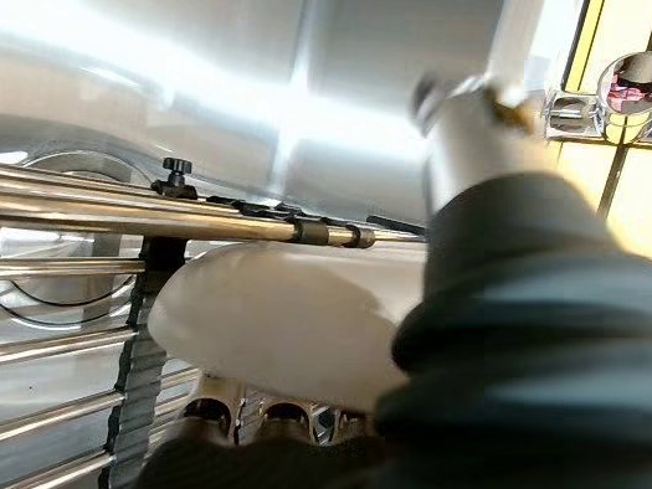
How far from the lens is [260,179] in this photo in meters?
0.355

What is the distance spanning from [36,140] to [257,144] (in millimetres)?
165

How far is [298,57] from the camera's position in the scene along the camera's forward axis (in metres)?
0.345

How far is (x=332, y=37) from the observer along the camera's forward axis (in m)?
0.327

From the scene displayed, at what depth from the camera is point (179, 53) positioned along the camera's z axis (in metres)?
0.284

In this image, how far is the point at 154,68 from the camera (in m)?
0.274

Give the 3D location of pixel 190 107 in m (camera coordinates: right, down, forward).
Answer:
(-0.107, -0.108, 0.299)

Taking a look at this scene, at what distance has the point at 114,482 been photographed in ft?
0.578

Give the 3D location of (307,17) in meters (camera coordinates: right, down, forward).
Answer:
(-0.016, -0.200, 0.339)

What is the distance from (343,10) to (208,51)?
117 millimetres

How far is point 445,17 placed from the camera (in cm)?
27.9

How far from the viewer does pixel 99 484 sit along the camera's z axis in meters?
0.175

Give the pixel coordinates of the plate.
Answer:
(287, 325)
